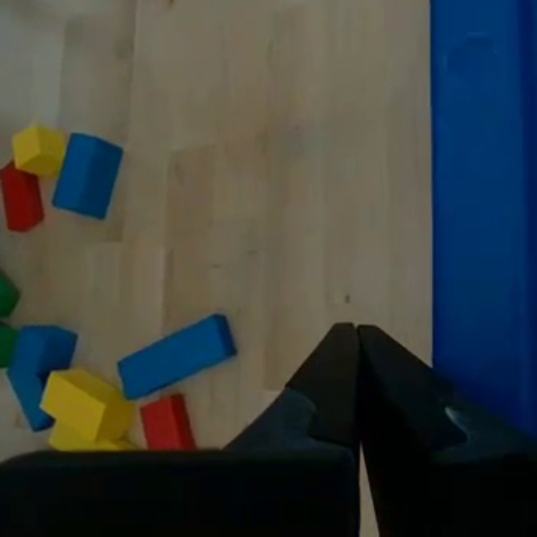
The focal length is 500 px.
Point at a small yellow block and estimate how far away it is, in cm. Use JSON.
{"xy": [37, 142], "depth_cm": 41.7}
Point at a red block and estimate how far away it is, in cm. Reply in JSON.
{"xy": [163, 413], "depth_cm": 34.7}
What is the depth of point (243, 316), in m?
0.344
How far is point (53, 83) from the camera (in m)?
0.458
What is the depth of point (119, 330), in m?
0.390
